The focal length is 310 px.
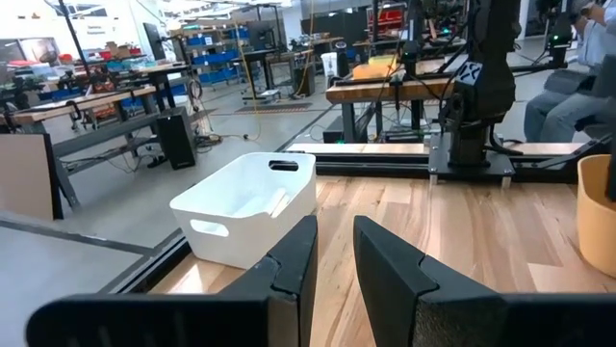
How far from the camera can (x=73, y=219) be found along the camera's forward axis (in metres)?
2.576

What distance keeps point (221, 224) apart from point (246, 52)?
5.518m

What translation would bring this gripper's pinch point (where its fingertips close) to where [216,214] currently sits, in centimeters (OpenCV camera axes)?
(-11.7, 2.5, 24.7)

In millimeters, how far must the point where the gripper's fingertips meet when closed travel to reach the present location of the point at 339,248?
302

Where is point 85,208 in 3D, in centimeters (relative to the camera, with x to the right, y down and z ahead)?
(-197.9, 28.6, 272.2)

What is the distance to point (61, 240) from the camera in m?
2.268

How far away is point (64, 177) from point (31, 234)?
0.515 metres

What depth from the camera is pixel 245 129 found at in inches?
169.87

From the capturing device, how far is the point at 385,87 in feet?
4.864

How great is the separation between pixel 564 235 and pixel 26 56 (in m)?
5.460

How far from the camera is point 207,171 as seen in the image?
3.180 m

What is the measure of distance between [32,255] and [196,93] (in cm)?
374.8

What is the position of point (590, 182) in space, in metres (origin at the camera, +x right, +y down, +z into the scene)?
(0.313, 0.007, 0.344)

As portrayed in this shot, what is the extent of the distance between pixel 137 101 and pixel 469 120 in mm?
4272

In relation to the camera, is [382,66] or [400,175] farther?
[382,66]

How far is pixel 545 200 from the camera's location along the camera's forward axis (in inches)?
17.15

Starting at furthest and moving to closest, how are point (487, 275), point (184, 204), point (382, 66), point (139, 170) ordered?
point (139, 170), point (382, 66), point (184, 204), point (487, 275)

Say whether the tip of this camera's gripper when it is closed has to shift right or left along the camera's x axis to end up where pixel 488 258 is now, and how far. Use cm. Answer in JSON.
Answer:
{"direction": "right", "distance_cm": 19.1}

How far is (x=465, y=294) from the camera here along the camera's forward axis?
5.7 cm

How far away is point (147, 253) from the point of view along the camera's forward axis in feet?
6.470

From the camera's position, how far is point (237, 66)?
19.158 ft

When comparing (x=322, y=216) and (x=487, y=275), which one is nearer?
(x=487, y=275)

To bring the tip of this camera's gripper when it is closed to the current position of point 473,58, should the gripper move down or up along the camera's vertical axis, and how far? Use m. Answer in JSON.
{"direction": "up", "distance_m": 0.194}

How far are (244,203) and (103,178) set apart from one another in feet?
11.580

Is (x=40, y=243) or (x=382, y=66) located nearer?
(x=382, y=66)

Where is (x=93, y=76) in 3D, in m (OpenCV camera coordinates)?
(-2.383, -1.096, 3.406)

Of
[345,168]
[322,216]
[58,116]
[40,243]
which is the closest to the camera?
[322,216]
